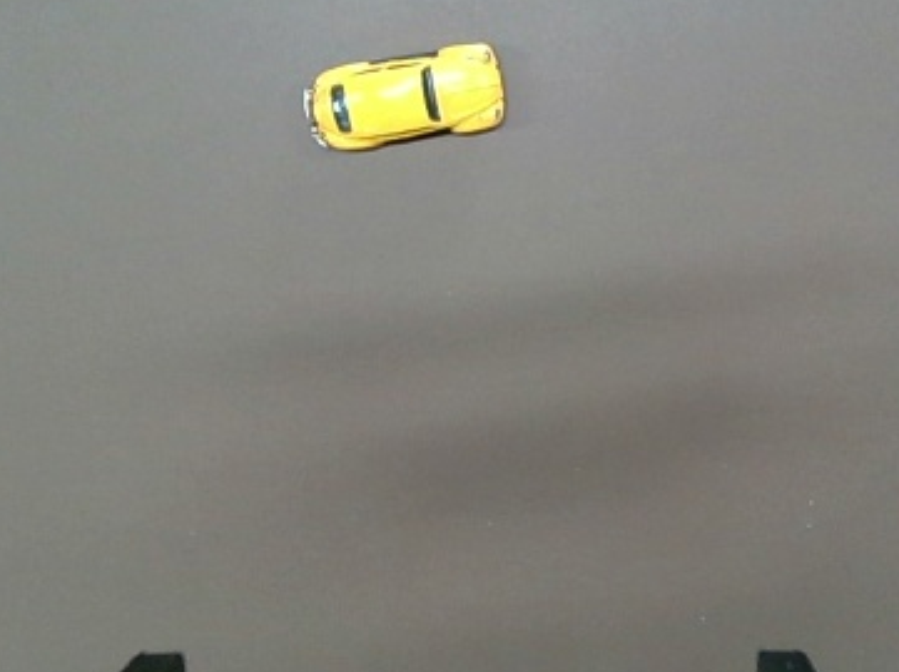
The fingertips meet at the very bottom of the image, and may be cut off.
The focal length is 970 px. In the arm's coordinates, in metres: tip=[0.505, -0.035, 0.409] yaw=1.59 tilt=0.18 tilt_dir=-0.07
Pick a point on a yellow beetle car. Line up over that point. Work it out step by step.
Yellow beetle car: at (359, 105)
Going straight down, the gripper lands at: (528, 224)
Gap right in the image ≈ -0.088 m
Gap up in the image ≈ 0.072 m
Image right, in the arm's axes = (cos(yaw), sin(yaw)) = (cos(1.59), sin(1.59)) = (-0.019, 1.000)
Image up, in the arm's axes = (-sin(yaw), cos(yaw)) = (-1.000, -0.019)
Move = gap right × image right + gap up × image up = -0.088 × (-0.019, 1.000) + 0.072 × (-1.000, -0.019) = (-0.070, -0.089) m
Target = tip + move = (0.505, -0.035) + (-0.070, -0.089) = (0.435, -0.124) m
Distance to move = √((-0.070)² + (-0.089)²) = 0.113 m
Lined up before the move (within 0.02 m)? 0.113 ≥ 0.02, so no
